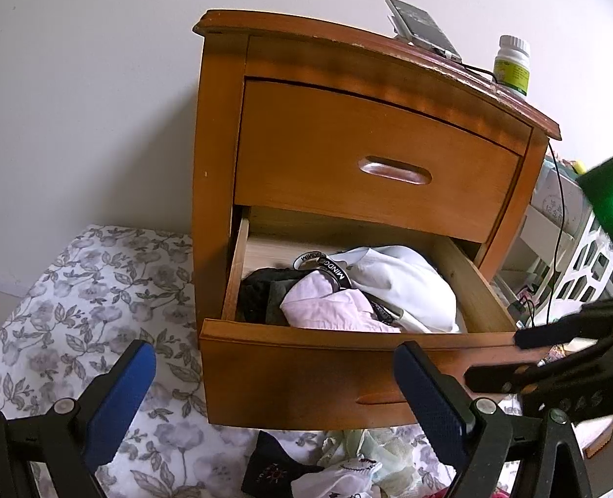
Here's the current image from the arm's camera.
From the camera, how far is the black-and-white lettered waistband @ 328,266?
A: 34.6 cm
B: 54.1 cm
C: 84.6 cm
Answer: A
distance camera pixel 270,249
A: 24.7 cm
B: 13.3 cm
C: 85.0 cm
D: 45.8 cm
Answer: D
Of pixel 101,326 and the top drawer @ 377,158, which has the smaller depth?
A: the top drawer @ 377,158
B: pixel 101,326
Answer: A
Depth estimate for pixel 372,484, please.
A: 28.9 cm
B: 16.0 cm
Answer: A
